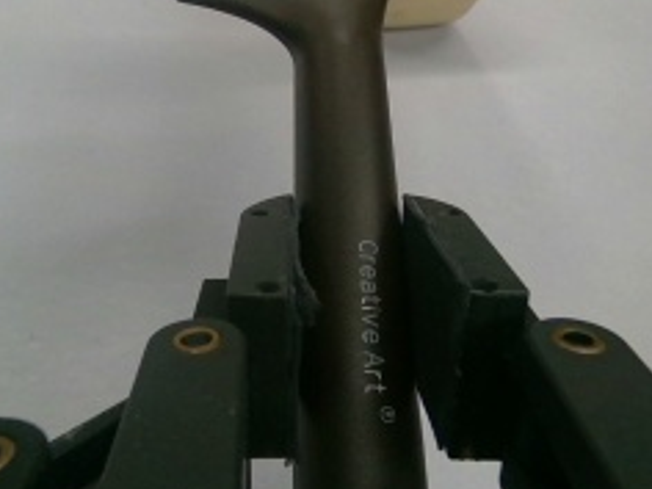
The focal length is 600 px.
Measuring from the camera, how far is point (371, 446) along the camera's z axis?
0.079m

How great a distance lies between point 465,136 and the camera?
274 millimetres

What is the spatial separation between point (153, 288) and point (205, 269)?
0.018 m

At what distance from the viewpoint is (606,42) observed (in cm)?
38.6

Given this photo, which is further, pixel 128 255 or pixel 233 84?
pixel 233 84

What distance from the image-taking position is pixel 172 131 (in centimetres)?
20.8

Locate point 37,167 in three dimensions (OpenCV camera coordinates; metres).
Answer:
(-0.089, -0.024, 0.178)

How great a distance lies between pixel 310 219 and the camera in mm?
95

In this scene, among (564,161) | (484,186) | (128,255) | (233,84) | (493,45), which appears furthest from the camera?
(493,45)

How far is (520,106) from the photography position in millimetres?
308

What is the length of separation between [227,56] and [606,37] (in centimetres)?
27.1

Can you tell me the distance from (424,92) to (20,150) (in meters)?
0.178

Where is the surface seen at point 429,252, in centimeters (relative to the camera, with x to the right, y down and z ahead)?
(1.4, 0.1, 8.5)

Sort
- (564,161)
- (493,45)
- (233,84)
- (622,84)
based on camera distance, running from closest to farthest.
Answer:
(233,84)
(564,161)
(493,45)
(622,84)

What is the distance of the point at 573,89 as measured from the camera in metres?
0.338

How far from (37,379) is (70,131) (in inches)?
3.34

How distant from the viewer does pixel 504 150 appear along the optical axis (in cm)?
28.1

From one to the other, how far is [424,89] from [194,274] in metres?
0.156

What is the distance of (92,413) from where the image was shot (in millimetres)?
147

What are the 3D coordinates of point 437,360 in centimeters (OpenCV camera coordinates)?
(1.5, 1.5, 8.1)

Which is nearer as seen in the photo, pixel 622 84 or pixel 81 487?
pixel 81 487

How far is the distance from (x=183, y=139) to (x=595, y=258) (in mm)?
178

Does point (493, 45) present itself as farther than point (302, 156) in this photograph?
Yes
